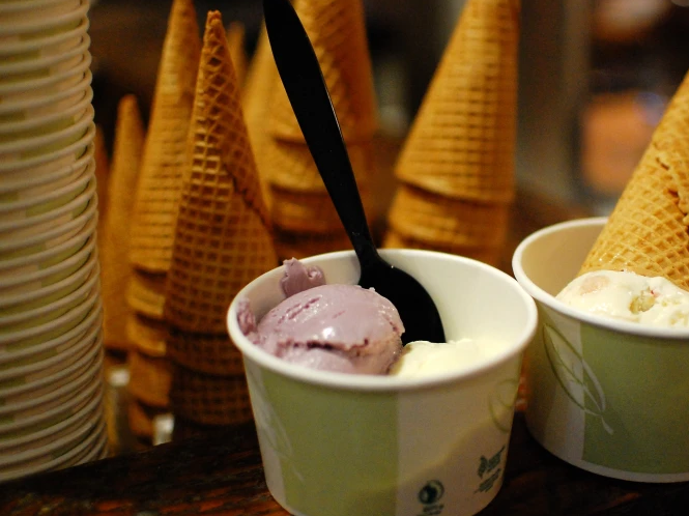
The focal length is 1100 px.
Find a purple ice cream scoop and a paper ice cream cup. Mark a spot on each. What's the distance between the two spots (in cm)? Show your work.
Purple ice cream scoop: pixel (328, 326), depth ≈ 36.3 cm
Paper ice cream cup: pixel (650, 368), depth ≈ 36.3 cm
Offset across the image ≈ 10.7 cm
Depth offset = 36.3 − 36.3 = 0.0 cm
Distance = √(offset across the image² + depth offset²) = √(10.7² + 0.0²) = 10.7 cm
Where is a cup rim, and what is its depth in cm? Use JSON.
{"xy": [378, 379], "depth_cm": 32.6}
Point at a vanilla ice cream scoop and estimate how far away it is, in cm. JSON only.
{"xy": [643, 302], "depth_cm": 38.2}
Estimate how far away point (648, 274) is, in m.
0.394
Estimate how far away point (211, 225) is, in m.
0.424
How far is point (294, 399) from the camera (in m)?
0.337
